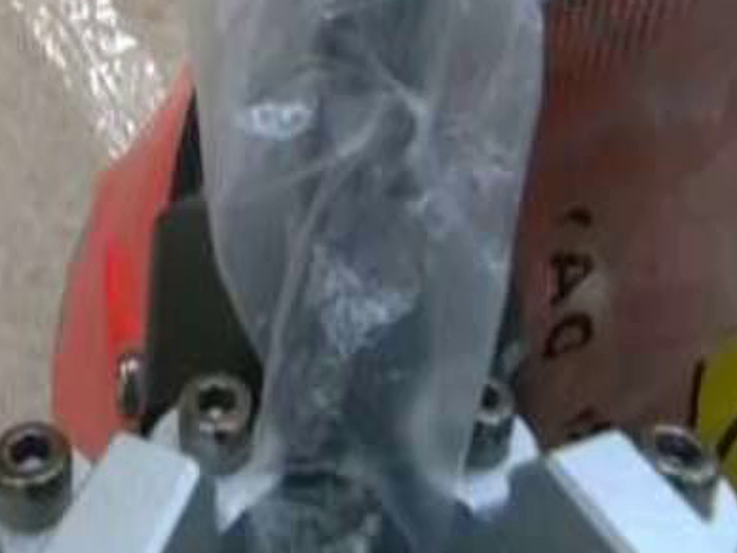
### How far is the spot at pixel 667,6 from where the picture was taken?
0.206 m

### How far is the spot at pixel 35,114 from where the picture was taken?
0.445 m

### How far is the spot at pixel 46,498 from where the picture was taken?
0.092 m

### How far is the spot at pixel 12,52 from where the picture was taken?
0.445 m

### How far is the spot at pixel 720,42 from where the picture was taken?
0.212 m

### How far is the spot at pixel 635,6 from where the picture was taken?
0.205 m

